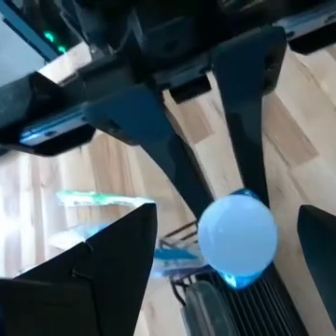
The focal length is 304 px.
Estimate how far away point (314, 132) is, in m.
0.368
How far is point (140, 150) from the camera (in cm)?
45.9
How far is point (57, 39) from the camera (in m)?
1.624
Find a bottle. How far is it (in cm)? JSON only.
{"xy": [238, 236], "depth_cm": 8.3}
